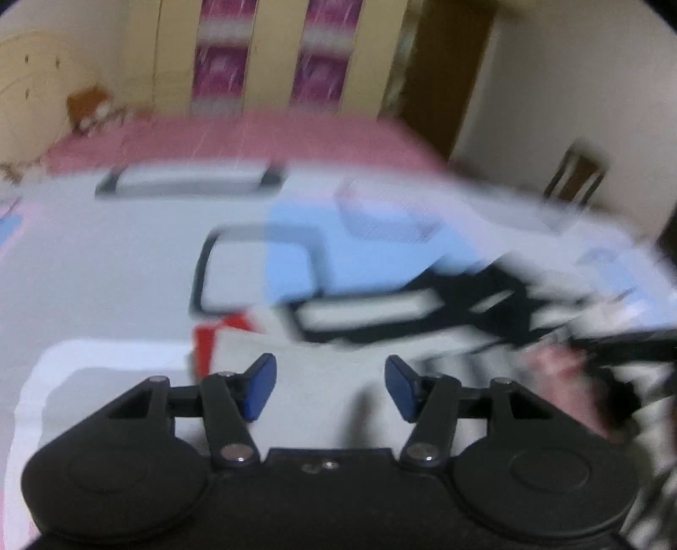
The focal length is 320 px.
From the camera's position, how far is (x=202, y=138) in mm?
1256

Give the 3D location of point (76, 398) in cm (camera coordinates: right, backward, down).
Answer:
(-16.4, -14.3, 7.1)

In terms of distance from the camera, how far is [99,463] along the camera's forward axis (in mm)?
45

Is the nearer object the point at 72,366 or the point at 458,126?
the point at 72,366

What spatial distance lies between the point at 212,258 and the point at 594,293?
0.532 meters

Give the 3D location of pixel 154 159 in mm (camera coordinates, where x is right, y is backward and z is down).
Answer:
(-725, -1056, -518)

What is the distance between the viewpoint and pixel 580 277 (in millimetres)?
397

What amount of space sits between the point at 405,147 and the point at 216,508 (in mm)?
1751

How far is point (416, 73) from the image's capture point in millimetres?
2565

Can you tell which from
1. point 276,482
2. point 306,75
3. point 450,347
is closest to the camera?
point 276,482

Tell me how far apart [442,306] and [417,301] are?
24 millimetres

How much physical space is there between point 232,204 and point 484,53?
3701 millimetres

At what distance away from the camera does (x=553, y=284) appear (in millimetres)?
349

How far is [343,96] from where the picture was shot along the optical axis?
2.223 m

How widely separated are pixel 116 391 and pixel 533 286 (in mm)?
419

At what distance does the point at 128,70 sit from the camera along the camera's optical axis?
1.558 meters

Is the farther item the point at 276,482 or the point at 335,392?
the point at 335,392

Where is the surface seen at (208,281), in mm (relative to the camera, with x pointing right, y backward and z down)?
(-103, -248, -5)

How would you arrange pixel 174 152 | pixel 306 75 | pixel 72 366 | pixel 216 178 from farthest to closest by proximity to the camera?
pixel 306 75
pixel 174 152
pixel 216 178
pixel 72 366

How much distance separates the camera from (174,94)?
1835 millimetres

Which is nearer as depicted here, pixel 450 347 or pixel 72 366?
pixel 72 366

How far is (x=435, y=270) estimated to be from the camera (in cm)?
31.2

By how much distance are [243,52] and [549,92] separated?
2631 mm
